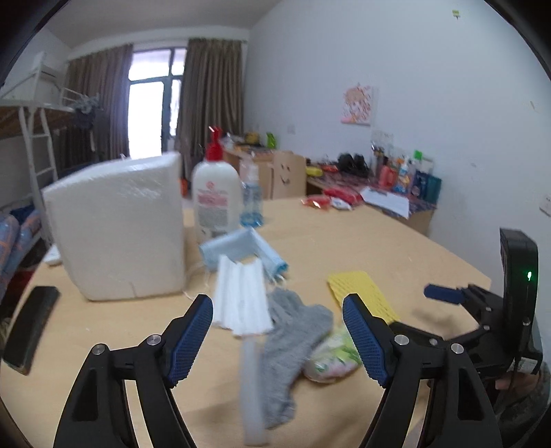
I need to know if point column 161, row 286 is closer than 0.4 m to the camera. Yes.
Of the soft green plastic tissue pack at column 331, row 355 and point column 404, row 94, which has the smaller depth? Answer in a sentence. Of the soft green plastic tissue pack at column 331, row 355 and point column 404, row 94, the lower depth value goes to the soft green plastic tissue pack at column 331, row 355.
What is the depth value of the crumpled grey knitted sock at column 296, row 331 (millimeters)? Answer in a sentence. The z-distance from the camera to the crumpled grey knitted sock at column 296, row 331 is 198 mm.
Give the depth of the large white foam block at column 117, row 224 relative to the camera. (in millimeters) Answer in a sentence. In camera coordinates, the large white foam block at column 117, row 224 has a depth of 166 mm.
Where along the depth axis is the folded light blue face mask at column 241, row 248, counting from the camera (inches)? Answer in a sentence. The distance from the camera to the folded light blue face mask at column 241, row 248 is 12.0 in.
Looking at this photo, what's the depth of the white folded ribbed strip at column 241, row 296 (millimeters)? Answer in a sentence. From where the picture was taken, the white folded ribbed strip at column 241, row 296 is about 241 mm away.
